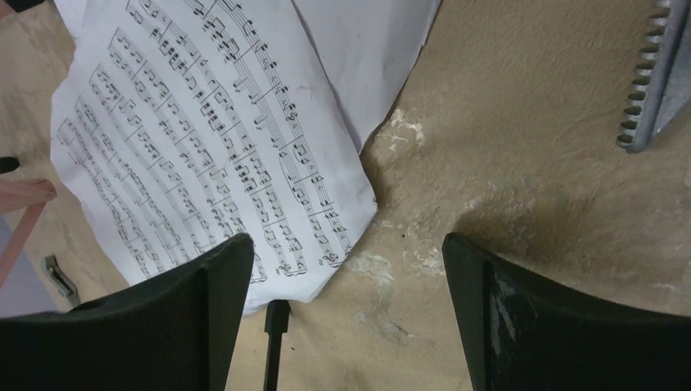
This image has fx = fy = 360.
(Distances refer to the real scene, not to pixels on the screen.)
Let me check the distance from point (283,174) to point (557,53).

about 133 millimetres

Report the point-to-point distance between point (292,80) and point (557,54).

about 106 millimetres

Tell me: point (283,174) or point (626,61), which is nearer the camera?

point (626,61)

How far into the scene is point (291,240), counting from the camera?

about 204 millimetres

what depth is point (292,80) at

about 162 millimetres

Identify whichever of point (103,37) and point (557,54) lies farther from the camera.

point (103,37)

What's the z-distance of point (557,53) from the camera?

about 108 millimetres

